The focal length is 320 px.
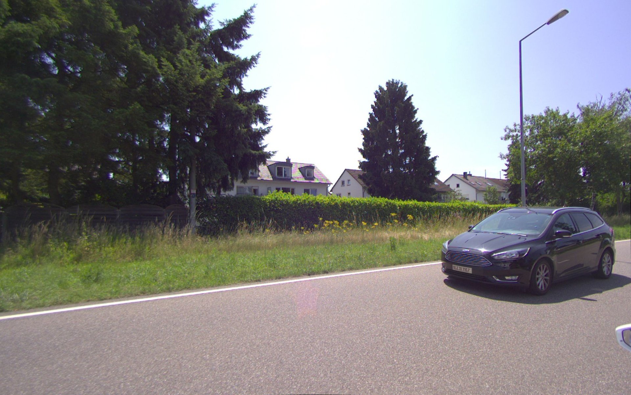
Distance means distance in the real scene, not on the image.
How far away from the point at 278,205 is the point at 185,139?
19.2 ft

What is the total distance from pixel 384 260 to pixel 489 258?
8.46 ft

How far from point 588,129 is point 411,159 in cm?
1553

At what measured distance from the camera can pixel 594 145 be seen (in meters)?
28.3

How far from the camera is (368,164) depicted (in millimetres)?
34838

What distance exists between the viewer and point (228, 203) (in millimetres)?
16922

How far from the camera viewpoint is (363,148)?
34089mm

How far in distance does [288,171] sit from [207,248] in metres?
40.6

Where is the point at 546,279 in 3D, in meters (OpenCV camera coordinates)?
(4.22, 1.41, 5.96)

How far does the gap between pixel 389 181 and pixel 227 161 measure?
19.9 meters

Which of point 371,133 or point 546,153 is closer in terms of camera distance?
point 546,153

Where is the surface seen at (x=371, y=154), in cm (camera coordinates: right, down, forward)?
(575, -467, 3491)

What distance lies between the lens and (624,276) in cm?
662

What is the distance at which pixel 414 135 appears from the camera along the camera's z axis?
33.9 meters

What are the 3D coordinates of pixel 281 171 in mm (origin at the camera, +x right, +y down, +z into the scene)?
(-6361, -4645, 55953)

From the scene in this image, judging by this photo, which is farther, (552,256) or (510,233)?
(510,233)

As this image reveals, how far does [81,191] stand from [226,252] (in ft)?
30.3

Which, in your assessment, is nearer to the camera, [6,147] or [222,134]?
[6,147]

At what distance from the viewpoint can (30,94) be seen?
1030 cm

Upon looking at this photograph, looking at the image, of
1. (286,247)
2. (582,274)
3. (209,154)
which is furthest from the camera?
(209,154)

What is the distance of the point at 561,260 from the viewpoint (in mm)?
5996

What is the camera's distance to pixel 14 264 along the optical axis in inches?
294

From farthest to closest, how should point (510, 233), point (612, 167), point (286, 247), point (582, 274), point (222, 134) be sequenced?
point (612, 167) > point (222, 134) > point (286, 247) > point (582, 274) > point (510, 233)
